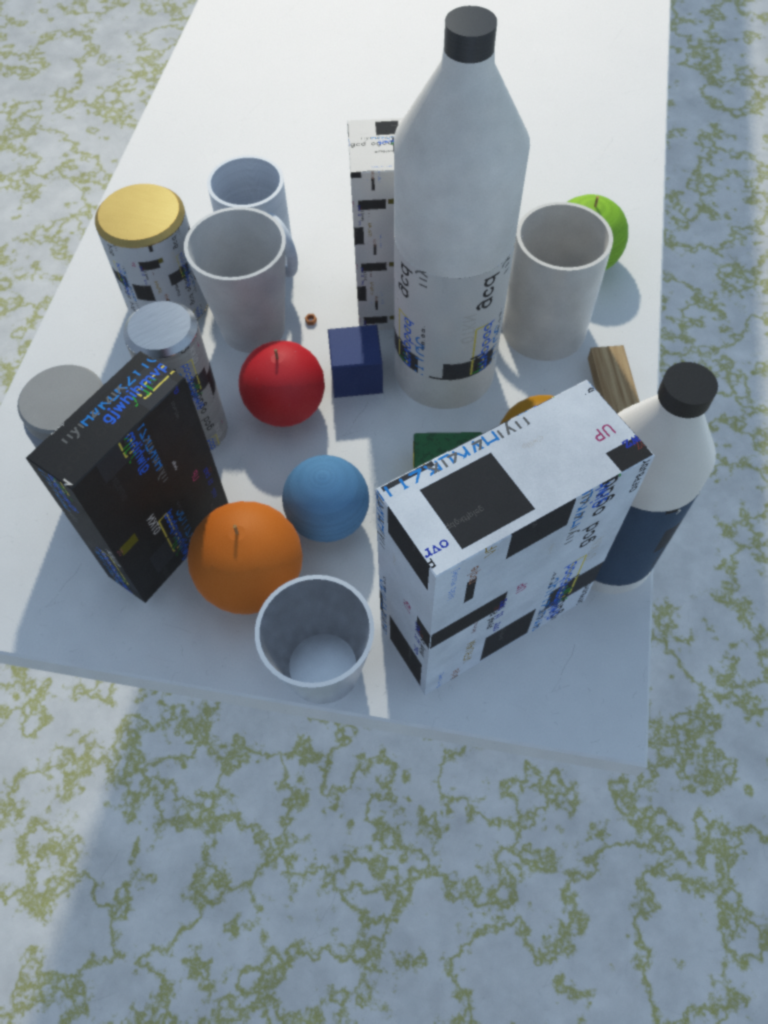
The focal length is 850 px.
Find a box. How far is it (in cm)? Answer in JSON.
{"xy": [133, 474], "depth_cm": 54.7}
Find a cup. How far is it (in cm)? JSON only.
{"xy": [315, 636], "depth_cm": 63.1}
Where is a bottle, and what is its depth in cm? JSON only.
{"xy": [456, 217], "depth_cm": 55.2}
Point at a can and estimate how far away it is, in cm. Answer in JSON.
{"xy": [148, 247], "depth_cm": 68.8}
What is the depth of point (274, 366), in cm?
67.7
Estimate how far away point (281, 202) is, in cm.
74.8
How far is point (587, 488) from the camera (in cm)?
46.0
